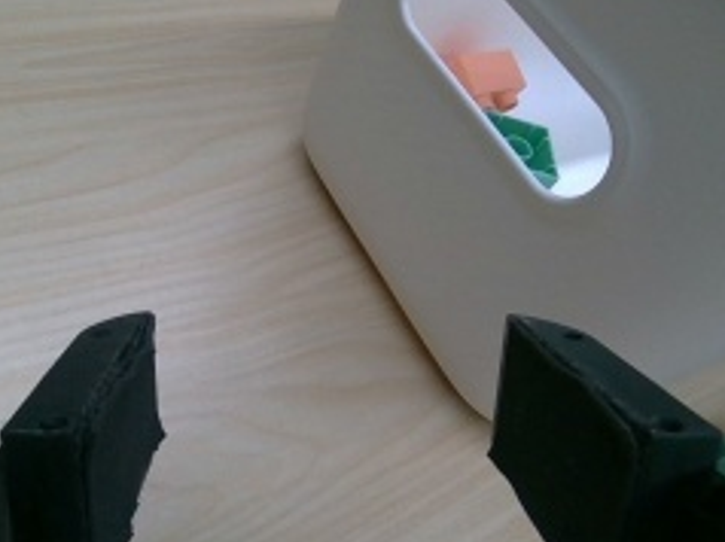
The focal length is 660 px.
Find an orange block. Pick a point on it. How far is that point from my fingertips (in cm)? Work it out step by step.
Where the fingertips would meet: pixel (334, 369), depth ≈ 11.2 cm
Orange block: pixel (485, 68), depth ≈ 29.2 cm
Ahead = object depth − fingertip depth = 29.2 − 11.2 = 18.0 cm
Right of the fingertips ≈ 8.5 cm
Down from the fingertips ≈ -12.3 cm
Total distance = √(ahead² + right² + down²) = √(18.0² + 8.5² + (-12.3)²) = 23.4 cm
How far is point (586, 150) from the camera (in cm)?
33.3
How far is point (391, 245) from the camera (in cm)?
23.2
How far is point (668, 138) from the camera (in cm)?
13.7
